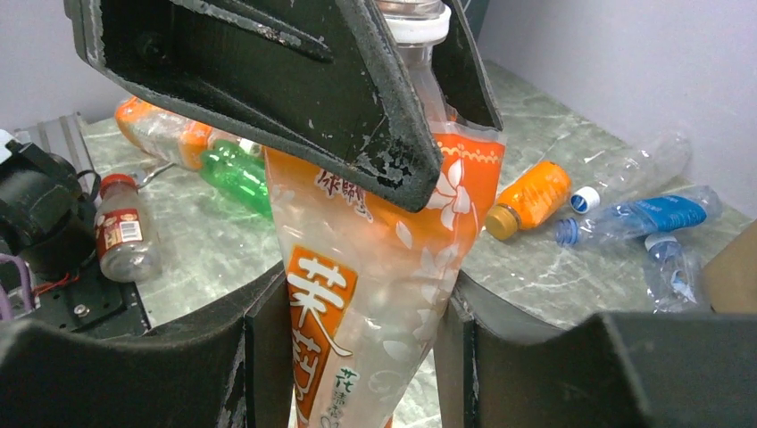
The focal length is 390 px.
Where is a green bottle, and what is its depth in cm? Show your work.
Position in the image: (232, 171)
Edges: (231, 194), (253, 157)
Size in pixels = √((253 − 231)² + (194 − 157)²) = 43 px
Real size ≈ 5.5 cm
Depth = focal length × real size / size in pixels = 390 × 5.5 / 43 = 49.9 cm
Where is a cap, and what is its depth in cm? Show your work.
Position in the image: (585, 200)
Edges: (572, 206), (597, 192)
Size in pixels = √((597 − 572)² + (206 − 192)²) = 29 px
Real size ≈ 3.5 cm
Depth = focal length × real size / size in pixels = 390 × 3.5 / 29 = 47.1 cm
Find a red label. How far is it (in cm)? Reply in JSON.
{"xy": [117, 225], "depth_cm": 41.4}
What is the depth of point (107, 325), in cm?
39.6
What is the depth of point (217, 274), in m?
0.442
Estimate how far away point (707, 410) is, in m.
0.029
